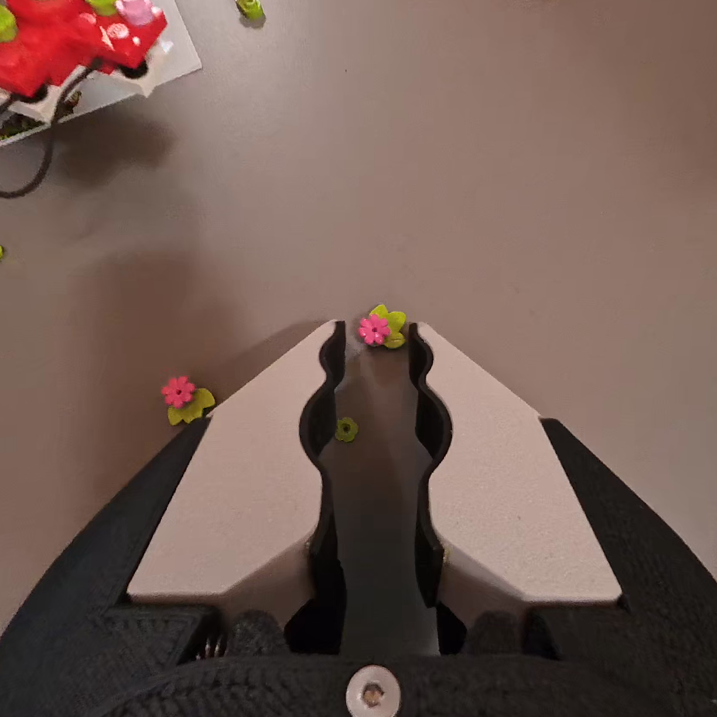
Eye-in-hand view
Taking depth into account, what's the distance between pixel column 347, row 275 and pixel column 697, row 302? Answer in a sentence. As the crow flies, pixel column 347, row 275 to pixel column 697, row 302 is 0.116 m.
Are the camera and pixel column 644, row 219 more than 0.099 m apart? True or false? True.
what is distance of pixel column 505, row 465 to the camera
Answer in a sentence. From the viewpoint of this photo, pixel column 505, row 465 is 0.082 m away.
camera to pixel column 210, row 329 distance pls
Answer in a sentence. From the look of it, pixel column 210, row 329 is 0.164 m from the camera.
